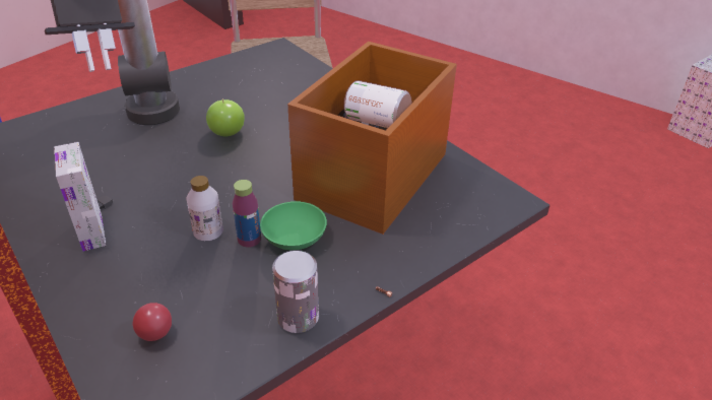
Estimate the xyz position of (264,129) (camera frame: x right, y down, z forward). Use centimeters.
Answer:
(-21.1, -16.3, 141.8)

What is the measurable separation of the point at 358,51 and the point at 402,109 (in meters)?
0.198

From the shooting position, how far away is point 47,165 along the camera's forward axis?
1.298 meters

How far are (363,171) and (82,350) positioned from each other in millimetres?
528

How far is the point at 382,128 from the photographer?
1205 mm

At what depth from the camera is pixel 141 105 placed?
141.8 cm

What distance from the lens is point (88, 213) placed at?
1.061 m

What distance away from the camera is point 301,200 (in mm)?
1212

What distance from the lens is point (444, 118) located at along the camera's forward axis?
1256mm

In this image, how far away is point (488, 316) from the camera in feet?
7.242

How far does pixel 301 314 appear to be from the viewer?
3.080 feet

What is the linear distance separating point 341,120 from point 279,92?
55.0 centimetres

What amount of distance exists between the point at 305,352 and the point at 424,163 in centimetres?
47.3

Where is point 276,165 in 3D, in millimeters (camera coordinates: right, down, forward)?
(-168, -73, 1310)

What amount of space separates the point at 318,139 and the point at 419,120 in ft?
0.626

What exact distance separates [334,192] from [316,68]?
0.612 metres

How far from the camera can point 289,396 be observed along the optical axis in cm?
194.9

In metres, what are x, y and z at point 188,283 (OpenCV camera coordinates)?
(-0.283, 0.141, 1.048)
